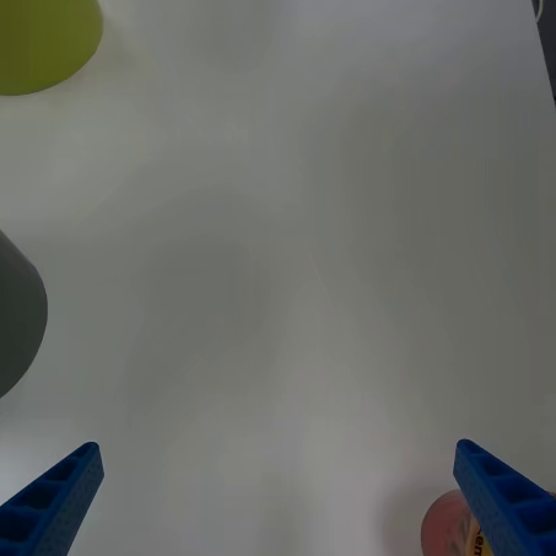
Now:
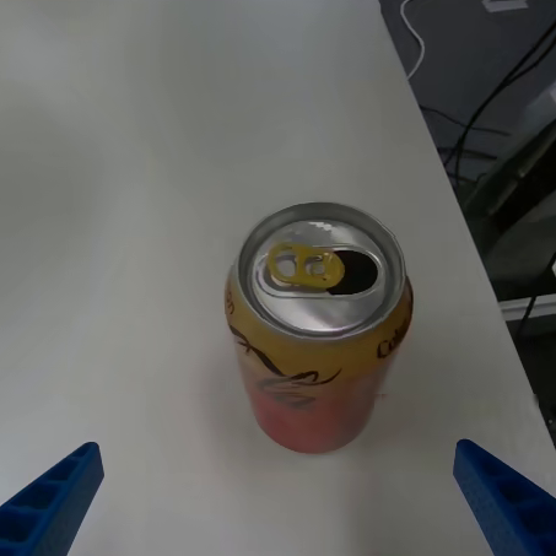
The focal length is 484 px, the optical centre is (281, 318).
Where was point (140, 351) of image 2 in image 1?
[329, 469]
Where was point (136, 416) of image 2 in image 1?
[327, 529]
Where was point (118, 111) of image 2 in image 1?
[298, 202]
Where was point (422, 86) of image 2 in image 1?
hidden
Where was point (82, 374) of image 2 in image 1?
[282, 484]
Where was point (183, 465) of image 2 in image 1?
out of view
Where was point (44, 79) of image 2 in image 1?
[225, 151]
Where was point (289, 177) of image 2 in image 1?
[460, 305]
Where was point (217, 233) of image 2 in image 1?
[394, 359]
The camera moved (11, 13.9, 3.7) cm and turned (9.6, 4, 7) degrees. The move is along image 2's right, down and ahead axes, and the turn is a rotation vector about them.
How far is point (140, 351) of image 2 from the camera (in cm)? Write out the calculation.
Match in image 1: (329, 469)
Lens distortion: small
With the camera's turn undone = (329, 469) rotated by (-9.6, -4, -7) degrees = (322, 557)
Disparity in y = 557 - 351 = 206 px
Pixels from centre = 557 - 318 = 239 px
Depth = (focal length * move down - pixels from centre * move ahead) / disparity = (484 * 13.9 - 239 * 3.7) / 206 = (6727.6 - 884.3) / 206 = 5843.3 / 206 = 28.4 cm
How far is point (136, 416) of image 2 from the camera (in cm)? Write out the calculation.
Match in image 1: (327, 529)
Lens distortion: small
With the camera's turn undone = (327, 529) rotated by (-9.6, -4, -7) degrees = (329, 626)
Disparity in y = 626 - 416 = 210 px
Pixels from centre = 626 - 318 = 308 px
Depth = (focal length * move down - pixels from centre * move ahead) / disparity = (484 * 13.9 - 308 * 3.7) / 210 = (6727.6 - 1139.6) / 210 = 5588 / 210 = 26.6 cm
